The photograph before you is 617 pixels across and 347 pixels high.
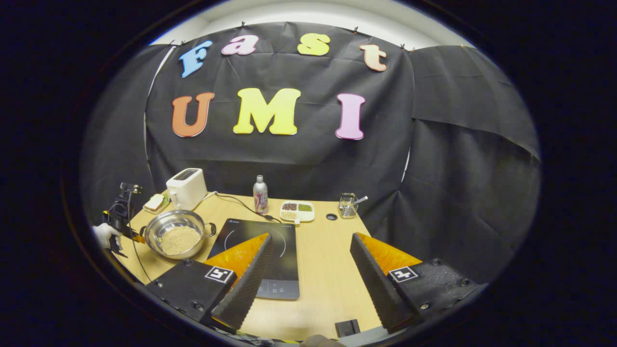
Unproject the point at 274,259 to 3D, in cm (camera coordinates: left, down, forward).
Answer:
(10.0, 26.6, 38.1)

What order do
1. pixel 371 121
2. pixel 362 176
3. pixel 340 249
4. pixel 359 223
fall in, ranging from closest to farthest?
pixel 340 249
pixel 359 223
pixel 371 121
pixel 362 176

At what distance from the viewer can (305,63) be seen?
2.108ft

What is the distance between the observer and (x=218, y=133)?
2.418 ft

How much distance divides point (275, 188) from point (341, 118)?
0.580 meters

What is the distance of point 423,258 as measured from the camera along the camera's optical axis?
0.589 meters

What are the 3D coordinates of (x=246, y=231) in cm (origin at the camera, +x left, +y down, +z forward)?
(22.3, 21.6, 48.8)

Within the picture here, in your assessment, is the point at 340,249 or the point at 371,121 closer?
the point at 340,249

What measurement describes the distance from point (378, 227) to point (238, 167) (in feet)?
3.530

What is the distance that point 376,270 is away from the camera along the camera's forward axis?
7.5cm

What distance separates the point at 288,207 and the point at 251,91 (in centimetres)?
73.3

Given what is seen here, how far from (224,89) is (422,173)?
1240mm

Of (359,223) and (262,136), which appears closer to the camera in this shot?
(359,223)

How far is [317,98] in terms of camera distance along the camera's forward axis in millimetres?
726

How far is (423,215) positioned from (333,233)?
0.559 meters

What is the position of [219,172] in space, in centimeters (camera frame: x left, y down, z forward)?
(54.5, -3.3, 82.1)

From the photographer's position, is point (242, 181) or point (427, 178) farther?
point (242, 181)

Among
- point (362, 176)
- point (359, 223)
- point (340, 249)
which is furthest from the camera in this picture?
point (362, 176)

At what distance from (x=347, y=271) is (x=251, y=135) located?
82.6 centimetres

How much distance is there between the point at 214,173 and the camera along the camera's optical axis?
32.23 inches

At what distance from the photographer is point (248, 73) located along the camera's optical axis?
64.1 cm

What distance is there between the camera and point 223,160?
2.622 feet

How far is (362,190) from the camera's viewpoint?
0.909 m
